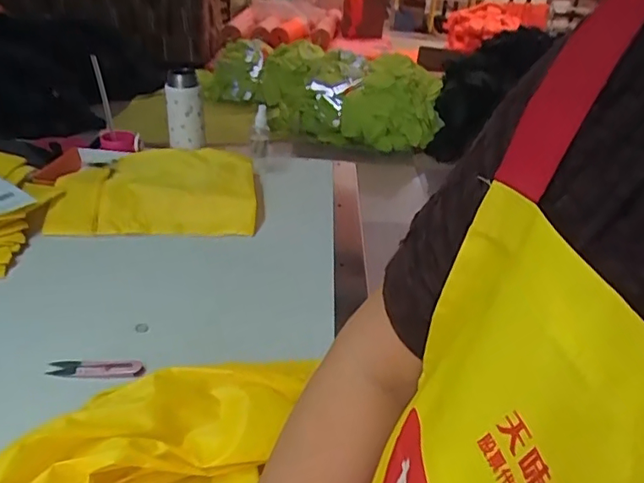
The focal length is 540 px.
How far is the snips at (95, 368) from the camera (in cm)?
58.9
